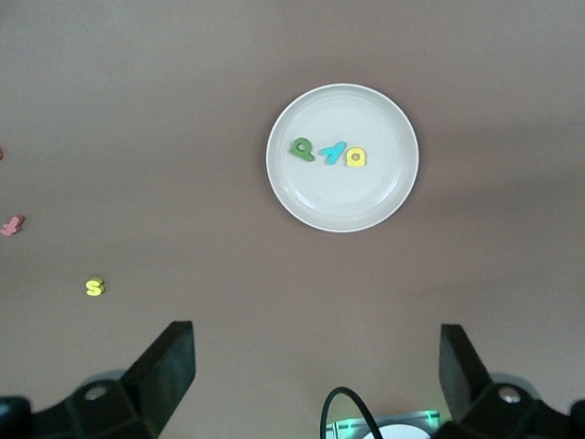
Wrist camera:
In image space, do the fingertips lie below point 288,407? no
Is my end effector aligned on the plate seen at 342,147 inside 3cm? no
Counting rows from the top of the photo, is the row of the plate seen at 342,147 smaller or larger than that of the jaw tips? smaller
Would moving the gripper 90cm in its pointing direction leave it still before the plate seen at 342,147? no
